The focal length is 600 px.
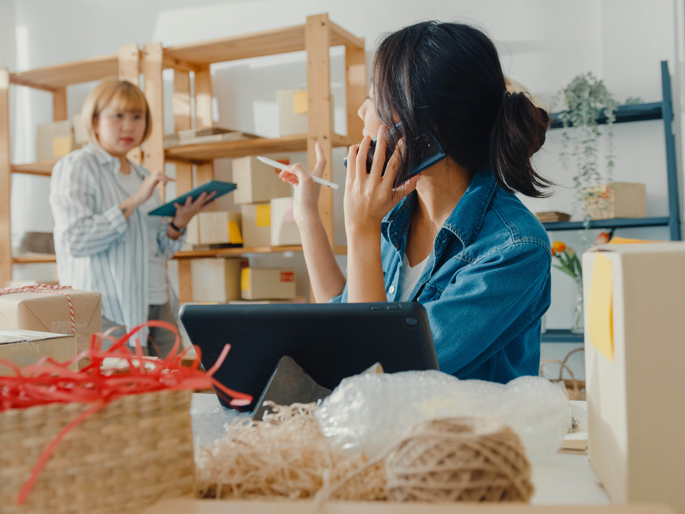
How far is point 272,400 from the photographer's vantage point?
702 mm

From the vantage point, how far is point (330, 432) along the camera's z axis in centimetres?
52

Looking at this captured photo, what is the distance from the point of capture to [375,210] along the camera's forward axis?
110cm

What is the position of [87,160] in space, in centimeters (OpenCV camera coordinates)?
(-99, -37, 235)

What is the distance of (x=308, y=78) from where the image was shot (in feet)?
8.65

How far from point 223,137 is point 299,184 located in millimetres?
1520

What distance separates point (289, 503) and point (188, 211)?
224 centimetres

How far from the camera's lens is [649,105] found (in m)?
2.40

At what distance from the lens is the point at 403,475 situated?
41cm

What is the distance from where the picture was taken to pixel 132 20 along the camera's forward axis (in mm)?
3469

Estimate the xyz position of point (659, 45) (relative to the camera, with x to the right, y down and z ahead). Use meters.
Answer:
(1.35, -0.90, 2.51)

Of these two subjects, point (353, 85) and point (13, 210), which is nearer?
point (353, 85)

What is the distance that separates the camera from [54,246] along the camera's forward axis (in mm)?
2777

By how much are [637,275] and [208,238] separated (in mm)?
2560

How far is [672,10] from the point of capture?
2485 millimetres

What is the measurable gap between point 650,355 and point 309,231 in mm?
937

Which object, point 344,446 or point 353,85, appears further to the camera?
point 353,85

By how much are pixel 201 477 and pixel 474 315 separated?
548mm

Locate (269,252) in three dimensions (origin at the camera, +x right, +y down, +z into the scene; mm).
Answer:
(-359, -21, 2955)

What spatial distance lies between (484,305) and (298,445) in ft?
1.71

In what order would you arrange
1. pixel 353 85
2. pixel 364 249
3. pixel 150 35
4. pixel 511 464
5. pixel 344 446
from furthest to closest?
pixel 150 35
pixel 353 85
pixel 364 249
pixel 344 446
pixel 511 464

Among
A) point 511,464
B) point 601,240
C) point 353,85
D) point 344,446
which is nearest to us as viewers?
point 511,464

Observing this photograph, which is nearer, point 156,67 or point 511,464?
point 511,464
